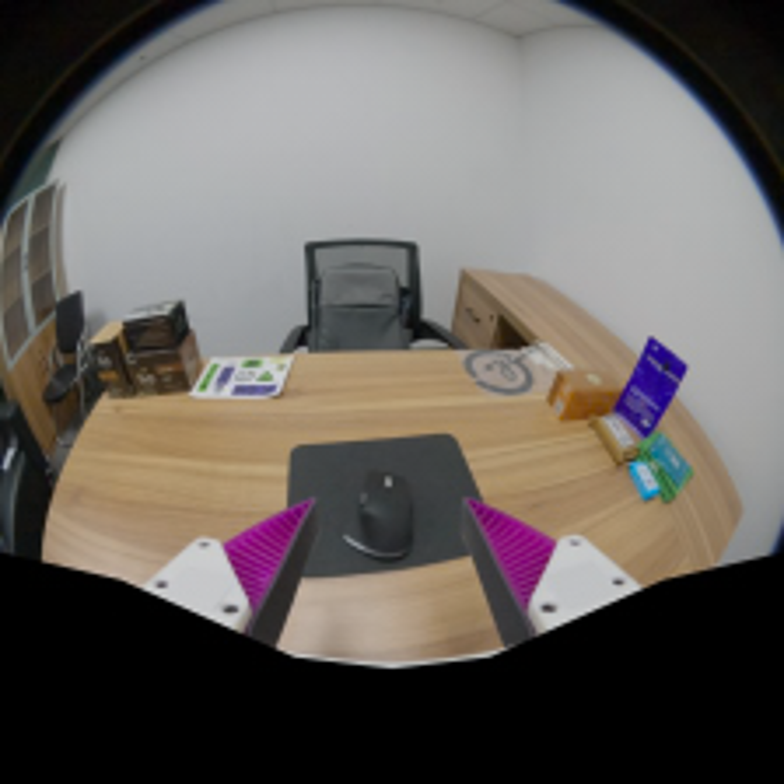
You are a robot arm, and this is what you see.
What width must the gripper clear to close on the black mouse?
I'd estimate 0.060 m.
